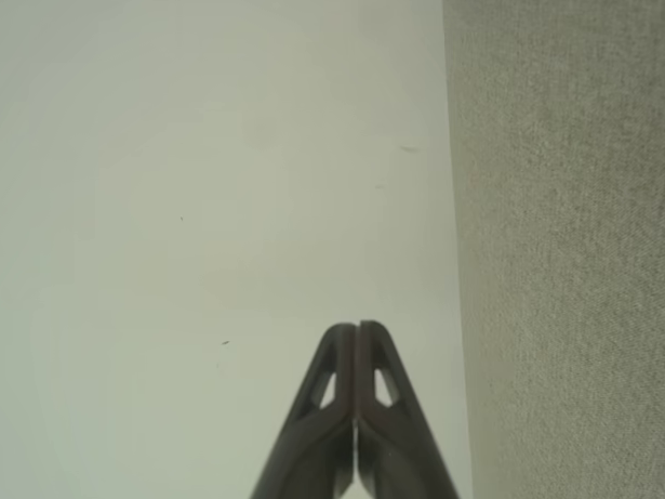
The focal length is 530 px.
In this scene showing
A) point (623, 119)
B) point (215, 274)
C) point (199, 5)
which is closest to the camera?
point (623, 119)

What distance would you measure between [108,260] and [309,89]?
0.846 ft

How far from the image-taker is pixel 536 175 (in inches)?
9.11

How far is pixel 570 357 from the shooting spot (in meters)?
0.218

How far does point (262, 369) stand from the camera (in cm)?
62.1

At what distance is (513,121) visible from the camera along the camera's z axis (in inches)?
9.87

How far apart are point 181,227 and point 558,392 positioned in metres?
0.397

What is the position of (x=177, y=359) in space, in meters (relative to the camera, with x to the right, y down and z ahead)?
(-0.172, 0.124, 0.604)

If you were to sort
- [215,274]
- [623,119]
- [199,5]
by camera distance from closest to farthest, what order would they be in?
[623,119], [199,5], [215,274]

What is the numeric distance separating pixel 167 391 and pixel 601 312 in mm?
542

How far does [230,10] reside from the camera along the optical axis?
44.7 cm

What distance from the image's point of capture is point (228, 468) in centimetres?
69.1

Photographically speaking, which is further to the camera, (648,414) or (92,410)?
(92,410)

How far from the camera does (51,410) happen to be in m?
0.607

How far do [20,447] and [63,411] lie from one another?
73 mm

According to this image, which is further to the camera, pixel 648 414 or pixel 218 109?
pixel 218 109

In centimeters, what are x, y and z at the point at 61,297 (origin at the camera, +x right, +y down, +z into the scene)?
(-27.2, 4.9, 55.2)

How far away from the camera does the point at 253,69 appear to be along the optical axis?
46.9 cm

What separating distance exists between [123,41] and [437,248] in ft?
1.137

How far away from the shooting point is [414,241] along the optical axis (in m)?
0.560

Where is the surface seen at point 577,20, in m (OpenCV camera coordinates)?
(0.084, -0.079, 0.180)

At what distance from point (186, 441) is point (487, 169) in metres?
0.532

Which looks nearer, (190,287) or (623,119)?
(623,119)
